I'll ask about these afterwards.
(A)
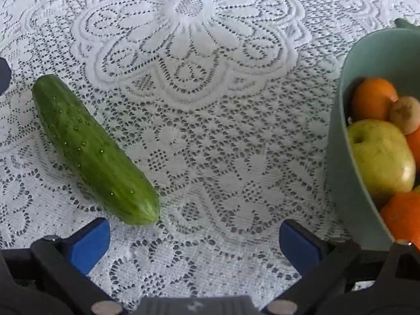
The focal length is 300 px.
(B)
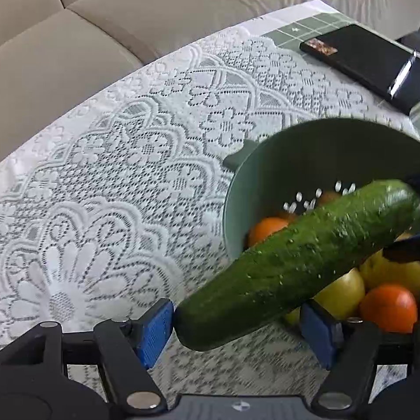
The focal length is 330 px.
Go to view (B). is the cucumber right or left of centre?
Right

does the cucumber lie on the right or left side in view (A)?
Left

